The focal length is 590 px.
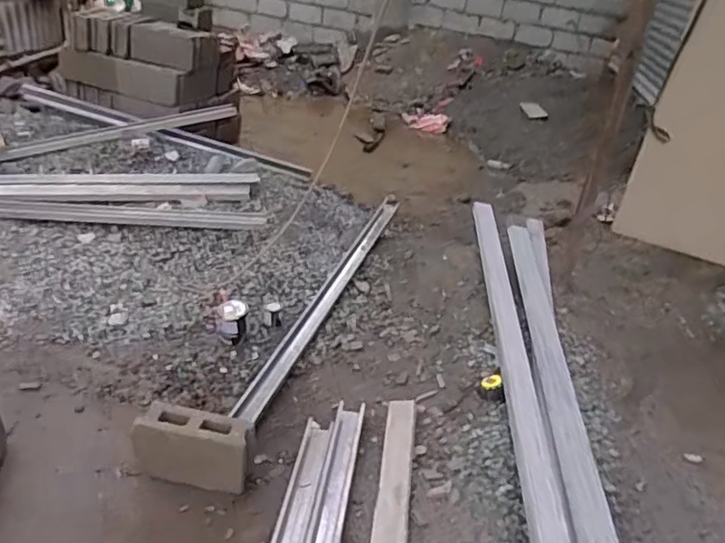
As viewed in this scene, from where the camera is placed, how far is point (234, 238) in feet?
8.975

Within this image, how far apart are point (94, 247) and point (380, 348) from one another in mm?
1459

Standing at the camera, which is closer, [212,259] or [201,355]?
[201,355]

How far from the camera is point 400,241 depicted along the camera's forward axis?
2880 millimetres

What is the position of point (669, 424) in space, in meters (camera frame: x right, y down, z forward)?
(0.971, 0.483, 1.873)

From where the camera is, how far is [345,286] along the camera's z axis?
2480 mm

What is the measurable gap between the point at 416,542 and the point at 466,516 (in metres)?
0.141

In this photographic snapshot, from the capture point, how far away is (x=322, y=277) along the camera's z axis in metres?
2.505

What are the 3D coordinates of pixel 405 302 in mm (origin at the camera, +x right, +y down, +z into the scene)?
(174, 126, 2397)

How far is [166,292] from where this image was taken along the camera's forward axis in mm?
2467

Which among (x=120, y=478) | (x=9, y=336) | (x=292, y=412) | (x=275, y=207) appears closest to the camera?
(x=120, y=478)

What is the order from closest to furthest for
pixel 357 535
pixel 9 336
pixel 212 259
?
pixel 357 535, pixel 9 336, pixel 212 259

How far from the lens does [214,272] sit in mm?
2544

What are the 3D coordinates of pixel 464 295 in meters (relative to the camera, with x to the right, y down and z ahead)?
(0.404, 0.094, 2.345)

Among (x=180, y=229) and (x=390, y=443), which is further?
(x=180, y=229)

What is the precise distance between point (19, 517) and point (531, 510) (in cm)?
129.7

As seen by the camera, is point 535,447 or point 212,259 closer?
point 535,447

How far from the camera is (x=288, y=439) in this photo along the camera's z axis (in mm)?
1860

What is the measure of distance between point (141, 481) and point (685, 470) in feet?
4.978

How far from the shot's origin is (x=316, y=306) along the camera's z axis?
7.546ft

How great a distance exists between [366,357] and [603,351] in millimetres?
845

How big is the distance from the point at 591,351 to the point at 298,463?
3.581 feet

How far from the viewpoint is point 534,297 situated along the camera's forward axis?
213.3cm
